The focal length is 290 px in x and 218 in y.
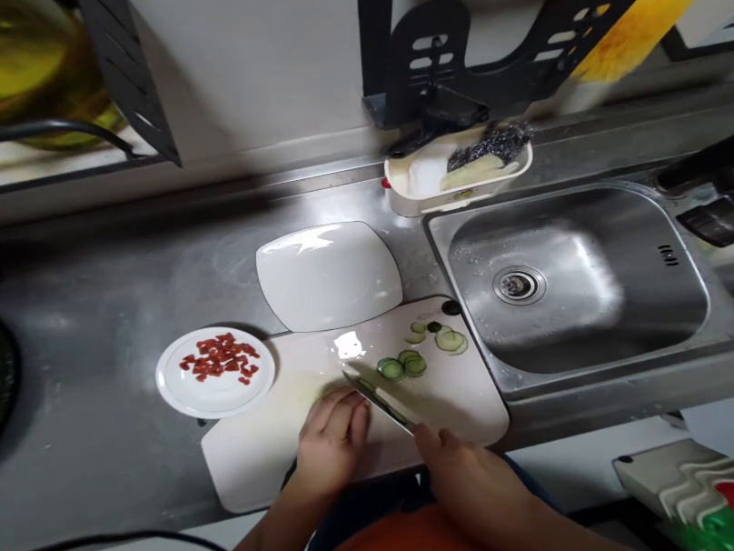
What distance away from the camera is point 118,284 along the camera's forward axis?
43.1cm

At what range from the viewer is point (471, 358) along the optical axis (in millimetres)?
375

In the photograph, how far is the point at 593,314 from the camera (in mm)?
565

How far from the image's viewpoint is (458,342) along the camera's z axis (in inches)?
14.92

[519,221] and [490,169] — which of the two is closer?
[490,169]

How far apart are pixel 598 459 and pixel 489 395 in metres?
1.424

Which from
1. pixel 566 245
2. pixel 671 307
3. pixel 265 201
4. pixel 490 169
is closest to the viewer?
pixel 490 169

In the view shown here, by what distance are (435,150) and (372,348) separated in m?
0.342

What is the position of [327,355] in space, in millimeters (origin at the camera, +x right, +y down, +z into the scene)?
(-52, 144, 392)

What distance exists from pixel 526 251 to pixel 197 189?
59.8 cm

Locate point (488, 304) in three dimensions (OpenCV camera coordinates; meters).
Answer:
(0.256, 0.081, 0.587)

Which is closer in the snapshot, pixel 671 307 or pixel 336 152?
pixel 336 152

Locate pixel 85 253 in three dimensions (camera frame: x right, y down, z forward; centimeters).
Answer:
(-39.8, -4.1, 43.3)

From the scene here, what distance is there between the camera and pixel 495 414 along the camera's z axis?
14.27 inches

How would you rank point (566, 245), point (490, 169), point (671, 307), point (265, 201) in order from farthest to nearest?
point (566, 245) → point (671, 307) → point (265, 201) → point (490, 169)

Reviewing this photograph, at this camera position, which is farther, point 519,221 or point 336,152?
point 519,221

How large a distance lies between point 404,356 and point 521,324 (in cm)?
33.4

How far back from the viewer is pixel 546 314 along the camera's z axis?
58.0 centimetres

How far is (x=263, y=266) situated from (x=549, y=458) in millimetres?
1569

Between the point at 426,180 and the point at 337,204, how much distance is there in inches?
5.38

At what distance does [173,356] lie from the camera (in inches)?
14.95

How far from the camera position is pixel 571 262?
578 mm

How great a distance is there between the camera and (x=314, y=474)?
0.282 meters
